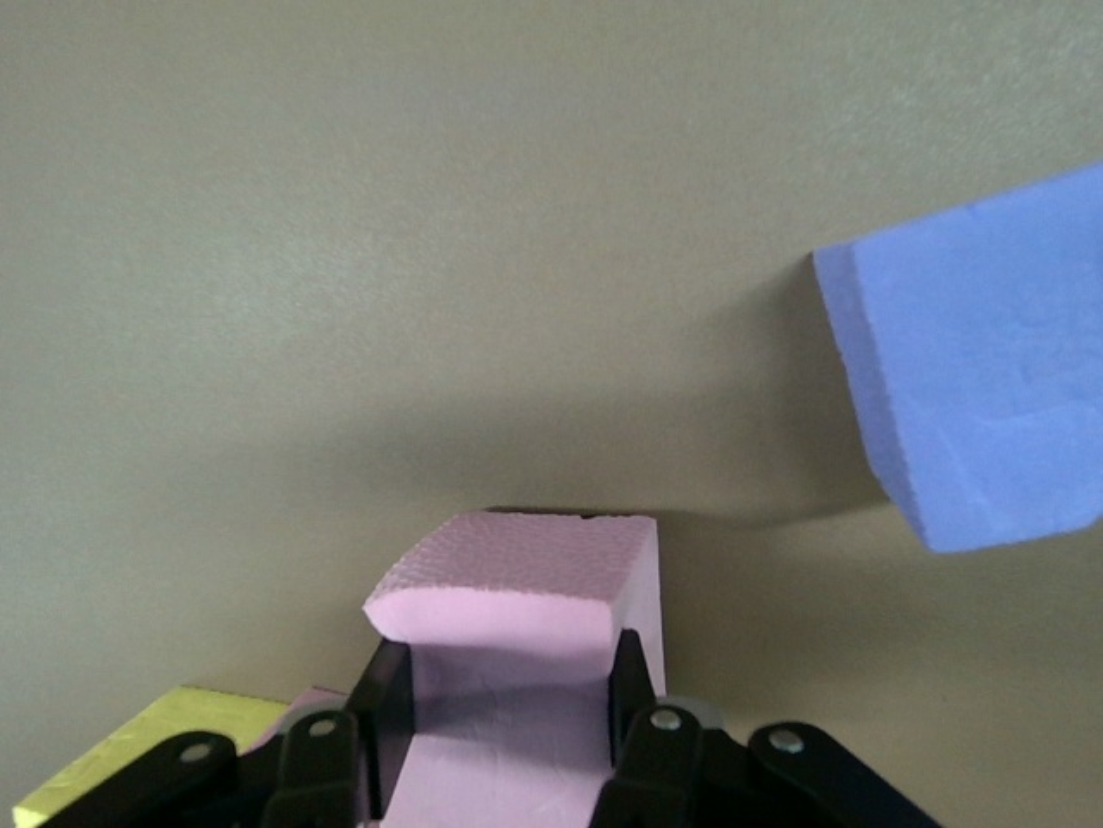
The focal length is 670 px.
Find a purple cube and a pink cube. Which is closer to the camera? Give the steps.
Purple cube: pixel (984, 399), depth ≈ 11.2 cm
Pink cube: pixel (517, 570), depth ≈ 15.0 cm
Depths: 11.2 < 15.0
Closer to the camera: purple cube
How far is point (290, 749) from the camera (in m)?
0.109
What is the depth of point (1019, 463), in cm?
11.2
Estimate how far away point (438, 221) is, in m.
0.193
